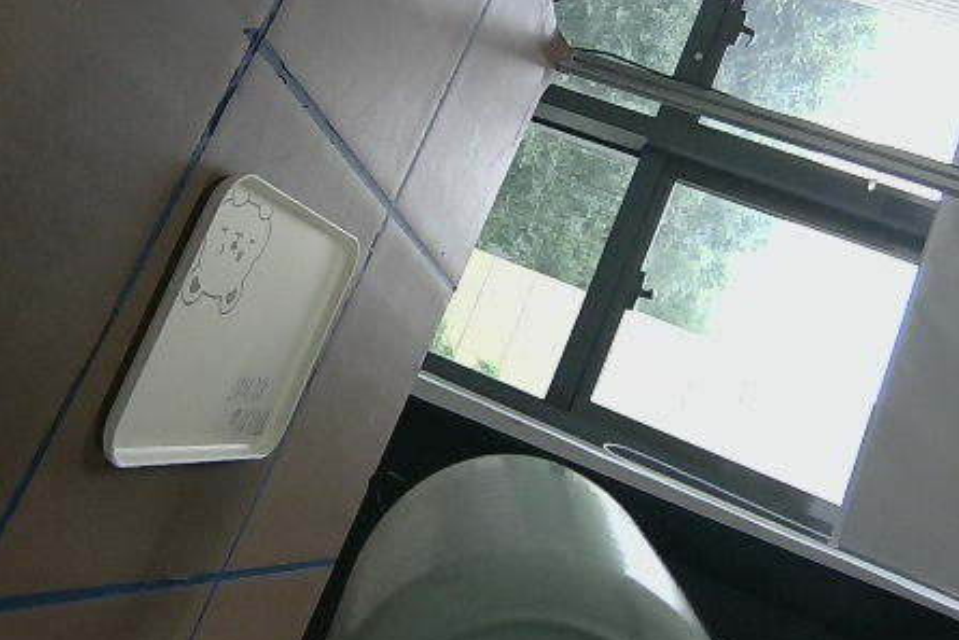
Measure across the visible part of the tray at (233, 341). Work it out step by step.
Physical span ≈ 22.4 cm
Edges: (179, 462), (296, 200)
Span in the image = √((296 − 179)² + (462 − 200)²) = 287 px
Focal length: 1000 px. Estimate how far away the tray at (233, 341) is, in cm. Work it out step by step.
Distance = focal length × physical span ÷ span in the image = 1000 × 22.4 ÷ 287 = 78.0 cm
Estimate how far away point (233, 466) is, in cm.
89.7
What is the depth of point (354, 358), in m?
1.11
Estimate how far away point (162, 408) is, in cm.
73.3
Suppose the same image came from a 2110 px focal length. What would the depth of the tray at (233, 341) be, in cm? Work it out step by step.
Distance = focal length × physical span ÷ span in the image = 2110 × 22.4 ÷ 287 = 164.7 cm
